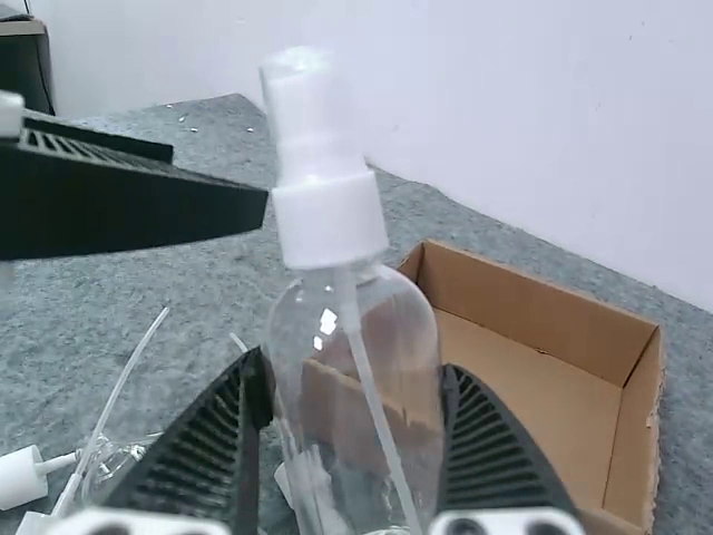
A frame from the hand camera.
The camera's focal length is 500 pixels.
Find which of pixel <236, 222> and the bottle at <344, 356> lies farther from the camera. pixel <236, 222>
